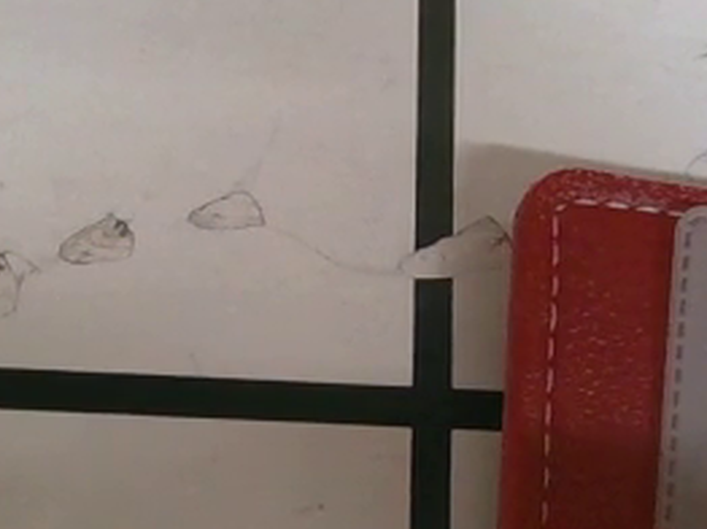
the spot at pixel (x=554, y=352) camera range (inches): 3.9
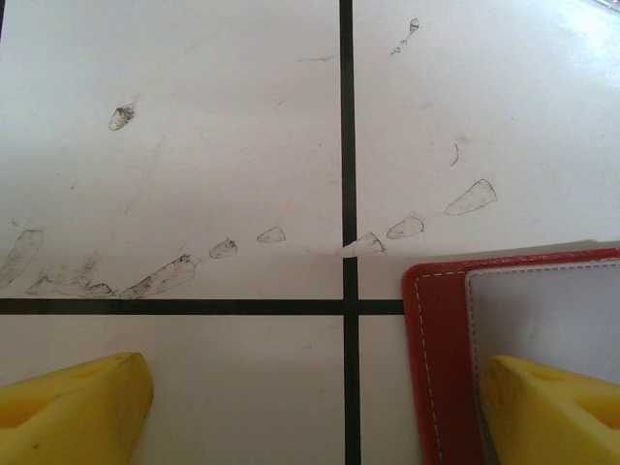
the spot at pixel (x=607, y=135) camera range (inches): 4.4
